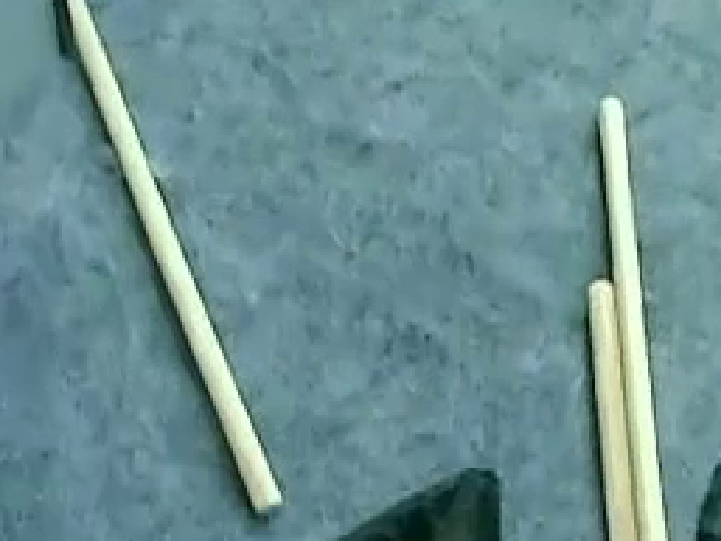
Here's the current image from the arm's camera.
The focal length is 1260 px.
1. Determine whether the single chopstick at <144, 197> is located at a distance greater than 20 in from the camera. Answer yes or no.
no
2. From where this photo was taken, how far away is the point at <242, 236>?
11.3 in
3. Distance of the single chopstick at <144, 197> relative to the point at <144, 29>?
1.9 in
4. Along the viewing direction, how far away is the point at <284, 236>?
11.2 in
